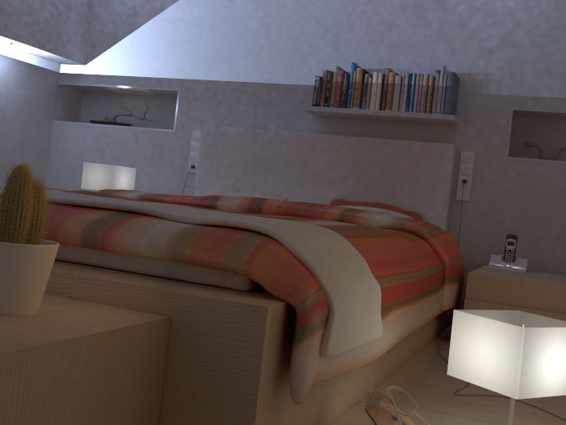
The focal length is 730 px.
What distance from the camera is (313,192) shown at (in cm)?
447

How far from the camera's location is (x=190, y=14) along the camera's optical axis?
16.2ft

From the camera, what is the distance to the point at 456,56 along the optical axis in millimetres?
4275

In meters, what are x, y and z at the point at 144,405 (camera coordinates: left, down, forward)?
(0.27, 0.37, 1.43)

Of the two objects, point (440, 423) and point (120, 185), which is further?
point (120, 185)

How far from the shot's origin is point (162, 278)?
5.41 feet

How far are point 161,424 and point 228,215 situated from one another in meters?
0.66

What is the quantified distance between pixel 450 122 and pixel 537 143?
624mm

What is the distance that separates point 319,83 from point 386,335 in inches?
99.9

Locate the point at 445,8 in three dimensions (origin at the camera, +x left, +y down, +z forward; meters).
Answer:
(-0.98, -1.22, 4.31)

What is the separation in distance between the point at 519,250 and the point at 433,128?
2.83 feet

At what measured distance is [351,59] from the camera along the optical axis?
4512 mm

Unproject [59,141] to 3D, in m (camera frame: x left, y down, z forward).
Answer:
(1.64, -0.52, 5.30)

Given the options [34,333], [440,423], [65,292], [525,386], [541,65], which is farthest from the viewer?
[541,65]

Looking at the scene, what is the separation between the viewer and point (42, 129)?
5.22m

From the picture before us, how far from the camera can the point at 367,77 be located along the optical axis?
4.28 m

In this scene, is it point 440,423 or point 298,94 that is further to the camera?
point 298,94

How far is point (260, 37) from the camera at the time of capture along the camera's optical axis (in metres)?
4.74

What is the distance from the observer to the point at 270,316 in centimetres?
142

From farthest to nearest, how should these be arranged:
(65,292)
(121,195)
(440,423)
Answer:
(121,195)
(440,423)
(65,292)

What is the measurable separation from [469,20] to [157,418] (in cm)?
345

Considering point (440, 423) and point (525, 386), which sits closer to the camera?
point (525, 386)

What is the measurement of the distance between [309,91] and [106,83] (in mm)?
1548
